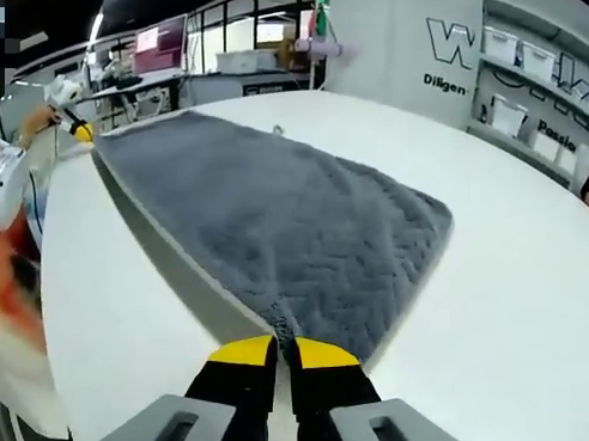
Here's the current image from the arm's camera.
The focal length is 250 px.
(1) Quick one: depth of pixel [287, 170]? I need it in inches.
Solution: Somewhere near 13.2 inches.
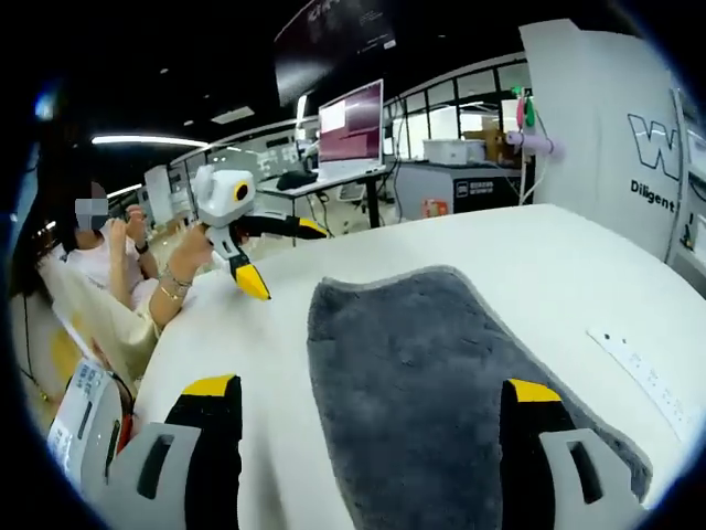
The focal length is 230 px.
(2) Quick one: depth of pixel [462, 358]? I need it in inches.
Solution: Somewhere near 6.7 inches.
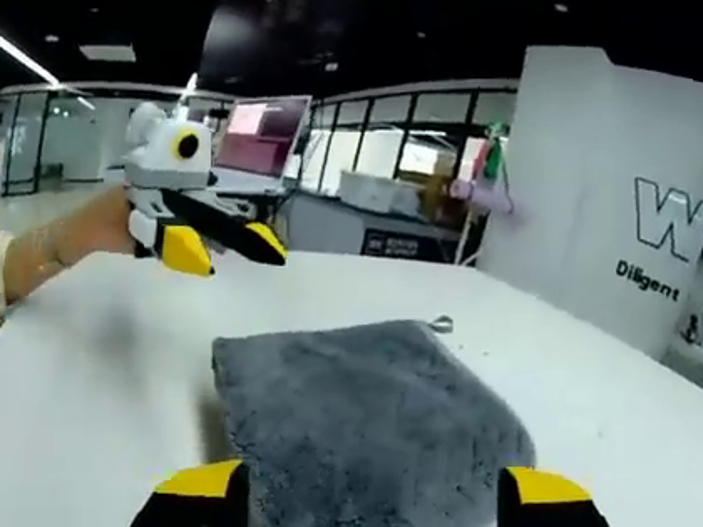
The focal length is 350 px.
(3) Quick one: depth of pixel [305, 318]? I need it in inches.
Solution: Somewhere near 18.2 inches.
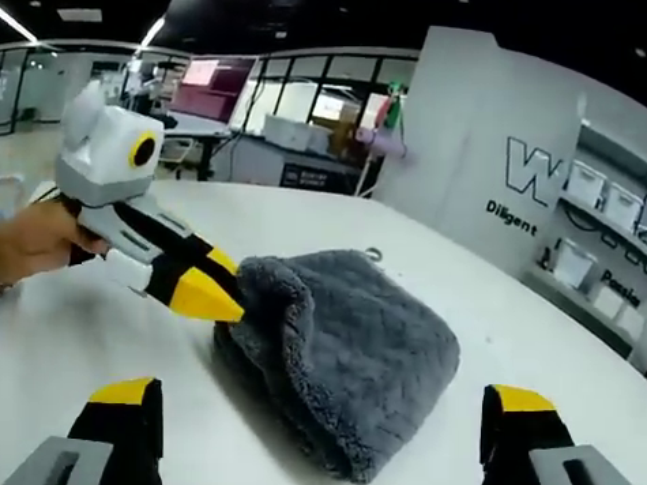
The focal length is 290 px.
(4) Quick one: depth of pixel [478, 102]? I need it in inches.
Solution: Somewhere near 86.3 inches.
